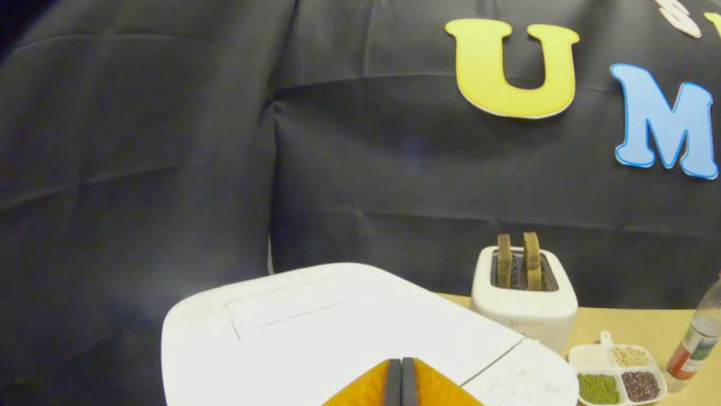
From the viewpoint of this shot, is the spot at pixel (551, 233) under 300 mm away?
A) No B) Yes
A
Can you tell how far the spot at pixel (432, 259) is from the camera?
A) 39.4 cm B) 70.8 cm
B
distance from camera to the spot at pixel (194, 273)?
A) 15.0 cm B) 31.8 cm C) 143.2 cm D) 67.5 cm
D
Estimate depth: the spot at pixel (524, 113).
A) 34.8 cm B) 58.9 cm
B
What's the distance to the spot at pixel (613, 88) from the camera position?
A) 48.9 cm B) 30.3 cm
A
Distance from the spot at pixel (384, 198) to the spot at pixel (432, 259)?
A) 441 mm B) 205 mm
B
